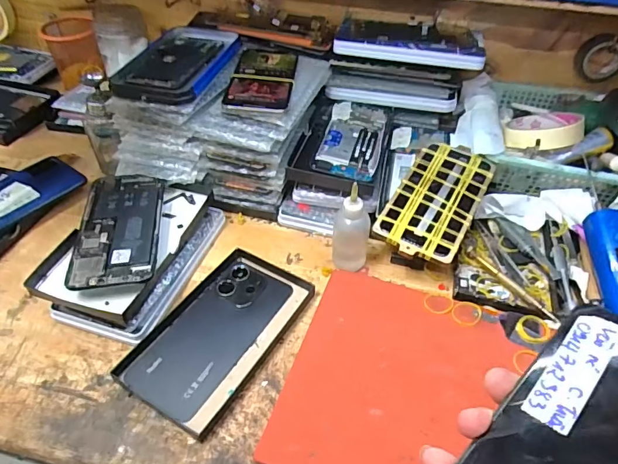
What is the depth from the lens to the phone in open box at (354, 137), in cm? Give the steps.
Edge pixels: (362, 105), (343, 177)
Physical span across the line of sight ≈ 9.2 cm
Span in the image = √((362 − 343)² + (177 − 105)²) = 74 px
Focal length ≈ 440 px
Distance from the camera = focal length × physical span / span in the image = 440 × 9.2 / 74 = 54.7 cm
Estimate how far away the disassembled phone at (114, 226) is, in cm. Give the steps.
Edge pixels: (114, 176), (114, 285)
Physical span across the line of sight ≈ 11.0 cm
Span in the image = 285 − 176 = 109 px
Distance from the camera = focal length × physical span / span in the image = 440 × 11.0 / 109 = 44.4 cm
